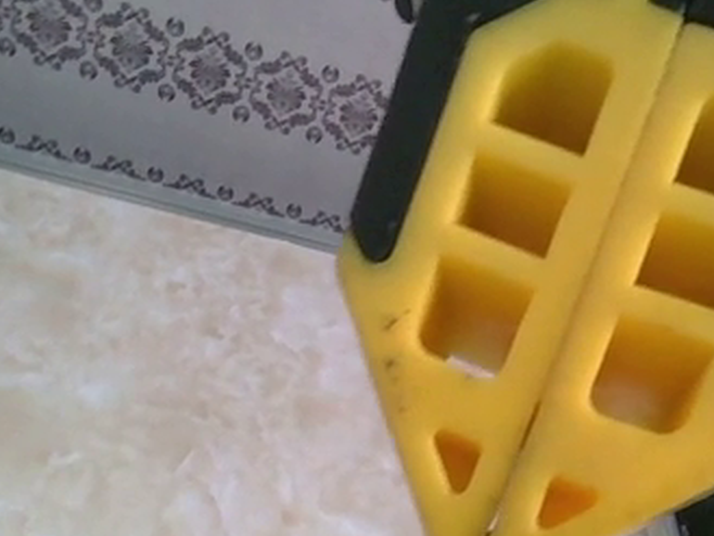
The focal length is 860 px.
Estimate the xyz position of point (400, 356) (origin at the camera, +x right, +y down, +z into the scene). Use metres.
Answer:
(0.005, 0.009, 0.088)

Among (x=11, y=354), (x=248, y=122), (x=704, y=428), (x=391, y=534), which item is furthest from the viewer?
(x=248, y=122)

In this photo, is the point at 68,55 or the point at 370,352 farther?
the point at 68,55

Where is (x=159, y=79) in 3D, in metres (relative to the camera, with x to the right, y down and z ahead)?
(-0.152, -0.146, 0.709)

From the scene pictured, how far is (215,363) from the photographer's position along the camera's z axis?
0.565m

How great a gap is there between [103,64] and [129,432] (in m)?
0.325

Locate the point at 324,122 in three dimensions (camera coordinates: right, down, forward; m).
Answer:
(-0.024, -0.117, 0.718)

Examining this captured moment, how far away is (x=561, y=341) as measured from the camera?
84 mm

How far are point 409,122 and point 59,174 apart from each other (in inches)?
25.79

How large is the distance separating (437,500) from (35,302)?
525 millimetres

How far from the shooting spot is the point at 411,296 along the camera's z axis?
88 mm

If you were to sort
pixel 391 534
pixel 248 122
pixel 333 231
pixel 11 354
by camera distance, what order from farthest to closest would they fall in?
pixel 333 231 → pixel 248 122 → pixel 11 354 → pixel 391 534

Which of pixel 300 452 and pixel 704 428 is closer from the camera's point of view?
pixel 704 428

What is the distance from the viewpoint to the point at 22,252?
1.963 feet

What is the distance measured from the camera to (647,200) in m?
0.082

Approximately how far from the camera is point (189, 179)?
2.499 ft

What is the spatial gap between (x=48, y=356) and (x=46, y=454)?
73mm

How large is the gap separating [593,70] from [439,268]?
25 mm

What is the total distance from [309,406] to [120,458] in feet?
0.400

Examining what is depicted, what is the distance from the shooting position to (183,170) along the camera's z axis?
2.481ft

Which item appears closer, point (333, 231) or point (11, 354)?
point (11, 354)

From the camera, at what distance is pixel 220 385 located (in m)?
0.552

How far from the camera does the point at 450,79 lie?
8.8 centimetres
